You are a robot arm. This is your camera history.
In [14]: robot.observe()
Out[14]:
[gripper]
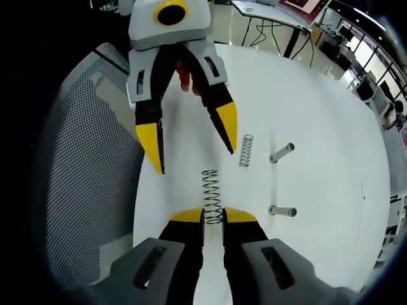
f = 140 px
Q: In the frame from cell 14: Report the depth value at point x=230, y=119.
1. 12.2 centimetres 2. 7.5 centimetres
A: 1. 12.2 centimetres
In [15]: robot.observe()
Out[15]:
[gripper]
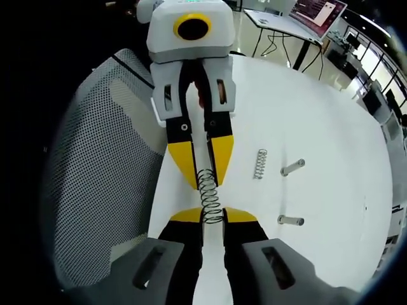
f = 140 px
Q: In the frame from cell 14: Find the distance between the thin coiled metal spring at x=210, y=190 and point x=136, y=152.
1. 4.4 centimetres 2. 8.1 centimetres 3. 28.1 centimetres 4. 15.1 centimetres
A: 4. 15.1 centimetres
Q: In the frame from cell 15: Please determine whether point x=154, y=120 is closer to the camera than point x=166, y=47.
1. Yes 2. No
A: 2. No
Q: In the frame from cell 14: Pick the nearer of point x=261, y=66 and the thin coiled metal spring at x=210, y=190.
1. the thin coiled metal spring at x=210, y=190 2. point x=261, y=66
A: 1. the thin coiled metal spring at x=210, y=190
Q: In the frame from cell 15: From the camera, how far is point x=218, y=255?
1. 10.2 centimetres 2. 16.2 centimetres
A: 2. 16.2 centimetres
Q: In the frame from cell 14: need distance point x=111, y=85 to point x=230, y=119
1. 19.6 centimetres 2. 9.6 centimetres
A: 1. 19.6 centimetres
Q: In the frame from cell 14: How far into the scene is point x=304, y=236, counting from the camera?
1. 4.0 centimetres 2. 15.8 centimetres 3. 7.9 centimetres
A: 2. 15.8 centimetres
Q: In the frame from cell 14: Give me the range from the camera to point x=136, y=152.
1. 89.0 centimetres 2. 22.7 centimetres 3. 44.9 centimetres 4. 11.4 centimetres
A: 2. 22.7 centimetres
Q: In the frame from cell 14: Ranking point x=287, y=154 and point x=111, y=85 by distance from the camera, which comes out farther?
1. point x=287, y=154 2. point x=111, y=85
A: 1. point x=287, y=154
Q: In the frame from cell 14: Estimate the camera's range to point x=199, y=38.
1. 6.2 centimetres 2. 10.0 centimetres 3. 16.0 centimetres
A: 2. 10.0 centimetres
